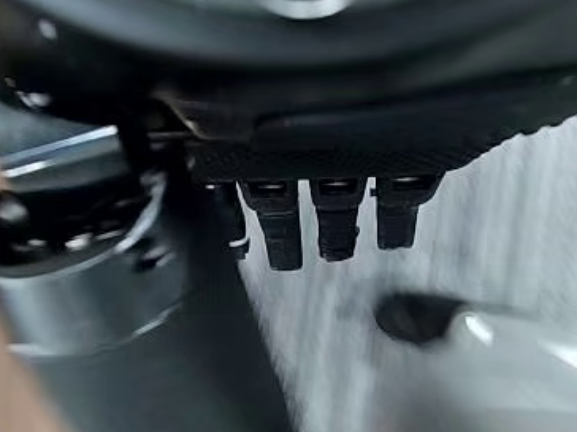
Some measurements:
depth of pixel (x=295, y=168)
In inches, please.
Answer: Approx. 3.1 inches.
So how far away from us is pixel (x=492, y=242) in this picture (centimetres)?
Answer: Approx. 55.9 centimetres.
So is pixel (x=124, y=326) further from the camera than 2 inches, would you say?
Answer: Yes.
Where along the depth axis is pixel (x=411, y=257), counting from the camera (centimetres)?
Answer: Approx. 58.6 centimetres.
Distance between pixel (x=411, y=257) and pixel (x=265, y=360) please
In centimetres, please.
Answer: Approx. 52.2 centimetres.
